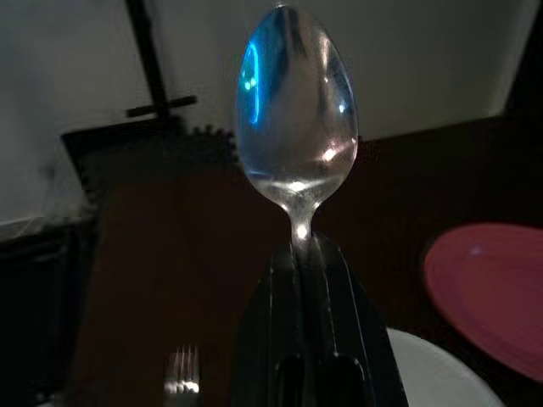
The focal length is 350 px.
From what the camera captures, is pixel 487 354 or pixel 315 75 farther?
pixel 487 354

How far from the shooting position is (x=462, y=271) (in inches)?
14.81

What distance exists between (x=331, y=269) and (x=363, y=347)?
0.022m

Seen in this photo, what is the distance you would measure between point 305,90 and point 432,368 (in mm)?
223

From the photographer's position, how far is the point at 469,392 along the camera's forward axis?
0.234 metres

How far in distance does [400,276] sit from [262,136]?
0.976 feet

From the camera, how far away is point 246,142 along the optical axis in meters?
0.124

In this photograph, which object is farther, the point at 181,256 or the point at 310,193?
the point at 181,256

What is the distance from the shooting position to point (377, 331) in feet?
0.232

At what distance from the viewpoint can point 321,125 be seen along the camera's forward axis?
0.381 ft

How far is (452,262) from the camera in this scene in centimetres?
38.6

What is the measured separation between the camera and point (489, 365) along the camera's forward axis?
11.41 inches

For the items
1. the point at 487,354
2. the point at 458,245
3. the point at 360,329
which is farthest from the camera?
the point at 458,245

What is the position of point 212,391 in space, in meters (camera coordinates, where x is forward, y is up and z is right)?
(0.284, -0.154, -0.054)

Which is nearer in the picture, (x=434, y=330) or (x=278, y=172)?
(x=278, y=172)

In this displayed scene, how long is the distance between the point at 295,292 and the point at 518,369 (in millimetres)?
288

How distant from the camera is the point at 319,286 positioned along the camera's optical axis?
81 mm

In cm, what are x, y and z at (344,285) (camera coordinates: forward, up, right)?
(8.0, -1.9, 1.5)

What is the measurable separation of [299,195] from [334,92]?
1.44 inches

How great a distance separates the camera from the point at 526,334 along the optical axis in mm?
313

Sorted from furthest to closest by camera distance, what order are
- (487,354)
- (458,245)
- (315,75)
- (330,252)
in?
(458,245)
(487,354)
(315,75)
(330,252)

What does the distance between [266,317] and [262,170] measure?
6.0 centimetres

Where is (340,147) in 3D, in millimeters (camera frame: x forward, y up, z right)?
(117, 19, 21)
